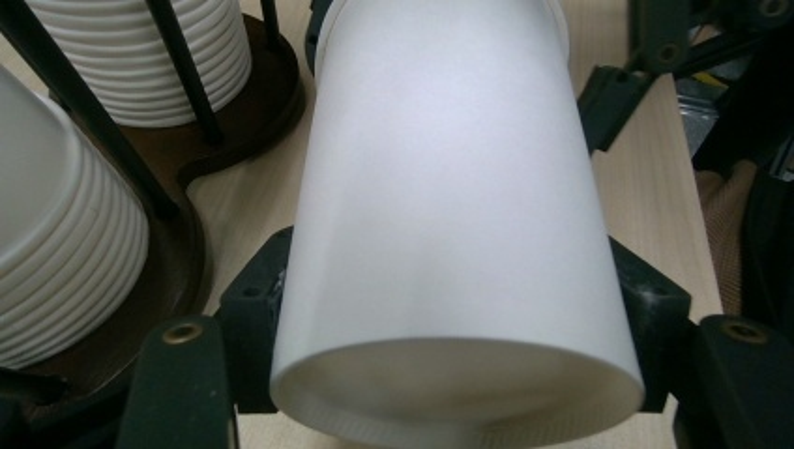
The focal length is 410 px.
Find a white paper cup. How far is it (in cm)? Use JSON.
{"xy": [454, 341], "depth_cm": 4.9}
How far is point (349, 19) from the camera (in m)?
0.085
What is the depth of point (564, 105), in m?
0.073
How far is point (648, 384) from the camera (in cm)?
6.7
